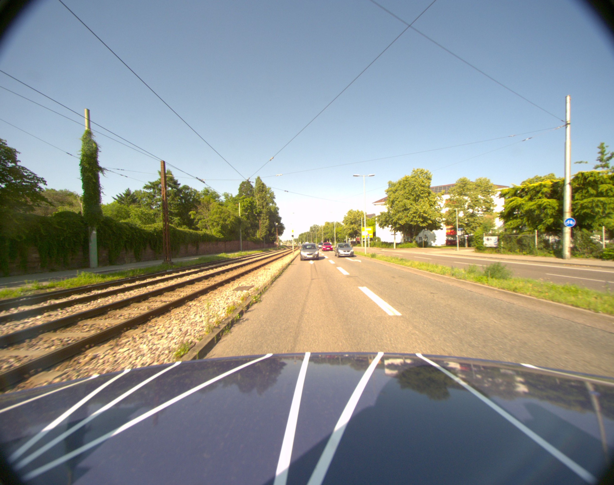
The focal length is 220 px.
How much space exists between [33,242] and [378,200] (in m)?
70.2

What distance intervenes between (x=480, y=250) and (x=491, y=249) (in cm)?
135

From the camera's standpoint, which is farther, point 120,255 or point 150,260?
point 150,260

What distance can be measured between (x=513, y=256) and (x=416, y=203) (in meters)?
21.6

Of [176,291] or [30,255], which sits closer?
[176,291]

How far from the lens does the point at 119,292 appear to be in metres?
8.32

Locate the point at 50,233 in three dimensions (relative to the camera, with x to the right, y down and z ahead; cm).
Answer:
(-1427, -63, 1195)

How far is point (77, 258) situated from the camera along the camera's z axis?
1360cm

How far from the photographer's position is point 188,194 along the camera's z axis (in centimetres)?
5285

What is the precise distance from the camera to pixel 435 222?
42.2 meters

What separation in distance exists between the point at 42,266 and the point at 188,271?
7157 millimetres

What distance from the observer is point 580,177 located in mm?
13766

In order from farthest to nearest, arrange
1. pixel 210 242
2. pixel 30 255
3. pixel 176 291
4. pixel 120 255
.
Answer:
pixel 210 242
pixel 120 255
pixel 30 255
pixel 176 291

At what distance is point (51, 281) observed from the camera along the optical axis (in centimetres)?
997

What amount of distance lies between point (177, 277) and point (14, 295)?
5.27 metres

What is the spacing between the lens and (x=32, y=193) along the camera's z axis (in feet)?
44.0

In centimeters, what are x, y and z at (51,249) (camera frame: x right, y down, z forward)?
(-1445, 28, 1215)

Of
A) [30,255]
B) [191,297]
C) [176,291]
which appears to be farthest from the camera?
[30,255]

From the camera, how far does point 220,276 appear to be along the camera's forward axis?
1150cm

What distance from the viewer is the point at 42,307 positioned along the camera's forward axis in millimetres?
6342

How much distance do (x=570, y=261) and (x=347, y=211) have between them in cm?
6441

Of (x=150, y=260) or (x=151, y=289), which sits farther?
(x=150, y=260)

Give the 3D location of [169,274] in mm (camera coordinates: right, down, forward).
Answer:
(-7816, 1653, 12131)
